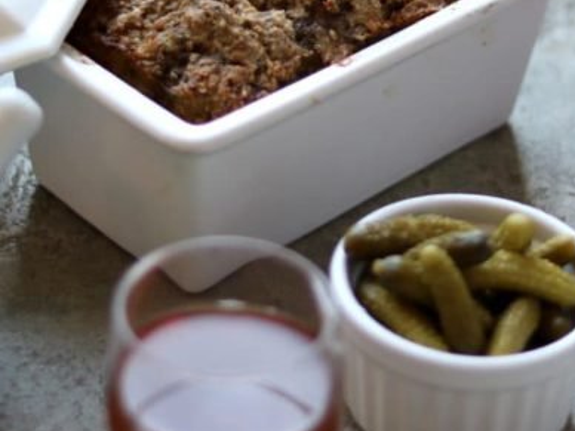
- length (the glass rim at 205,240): 5.7 centimetres.
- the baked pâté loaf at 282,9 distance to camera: 70.0 centimetres.
